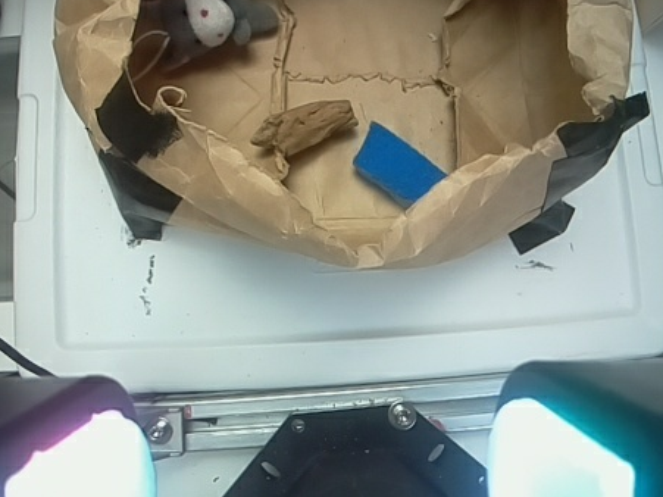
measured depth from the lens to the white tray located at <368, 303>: 29 centimeters.
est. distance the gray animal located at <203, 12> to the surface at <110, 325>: 19 centimeters.
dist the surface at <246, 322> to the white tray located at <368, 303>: 7 centimeters.
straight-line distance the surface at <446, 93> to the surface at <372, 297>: 13 centimeters.
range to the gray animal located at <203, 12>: 26 centimeters.
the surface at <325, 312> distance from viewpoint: 28 centimeters.
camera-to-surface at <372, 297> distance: 29 centimeters.
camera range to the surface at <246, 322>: 28 centimeters.
